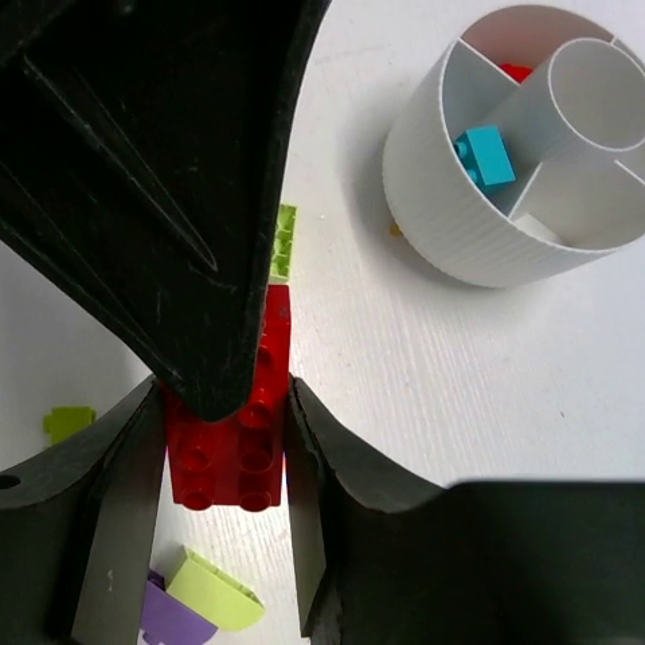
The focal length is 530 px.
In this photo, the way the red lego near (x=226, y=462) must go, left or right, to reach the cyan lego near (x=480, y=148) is right.
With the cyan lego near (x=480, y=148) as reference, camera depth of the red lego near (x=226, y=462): closer.
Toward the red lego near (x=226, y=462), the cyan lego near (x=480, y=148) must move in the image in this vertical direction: down.
